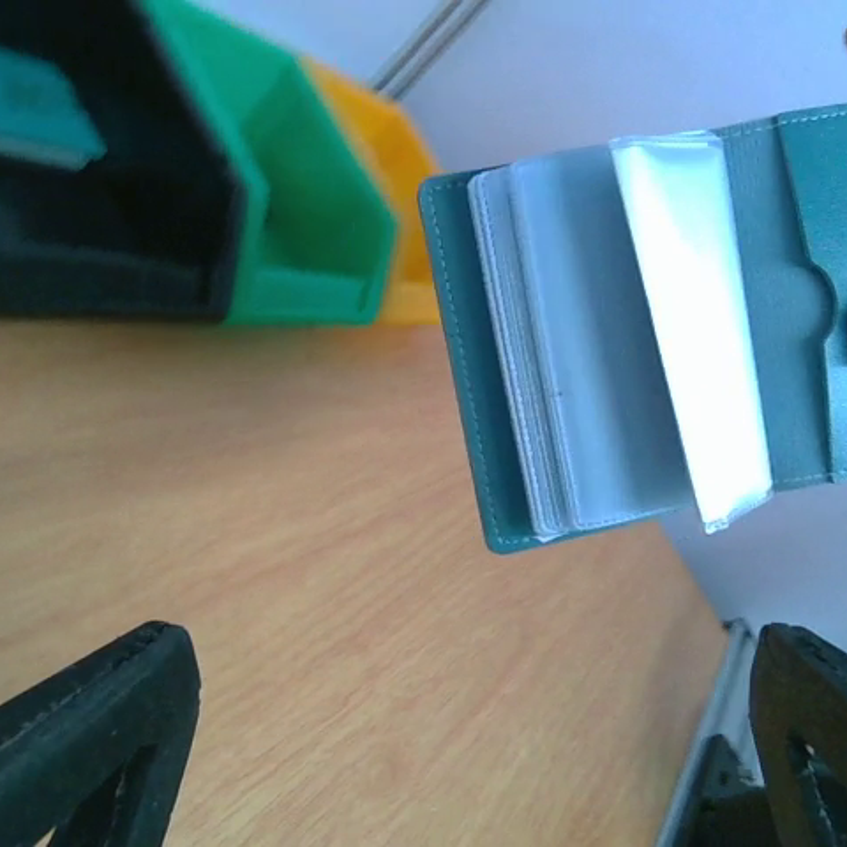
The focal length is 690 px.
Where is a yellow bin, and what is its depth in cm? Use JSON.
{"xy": [378, 127], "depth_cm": 54.0}
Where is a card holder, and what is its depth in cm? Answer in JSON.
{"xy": [837, 186], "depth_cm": 18.6}
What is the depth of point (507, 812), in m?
0.336
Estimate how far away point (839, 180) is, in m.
0.186
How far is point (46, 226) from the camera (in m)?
0.320
